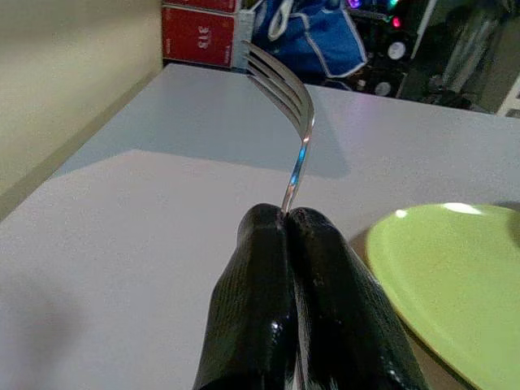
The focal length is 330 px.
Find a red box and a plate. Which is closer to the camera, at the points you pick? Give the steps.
Red box: pixel (197, 36), depth ≈ 67.8 cm
Plate: pixel (444, 260), depth ≈ 25.5 cm
Compare the depths: 25.5 < 67.8
Answer: plate
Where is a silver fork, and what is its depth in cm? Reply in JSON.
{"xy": [295, 99], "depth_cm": 11.4}
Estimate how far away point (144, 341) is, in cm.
17.5
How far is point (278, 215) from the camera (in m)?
0.088
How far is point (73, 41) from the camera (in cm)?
37.1
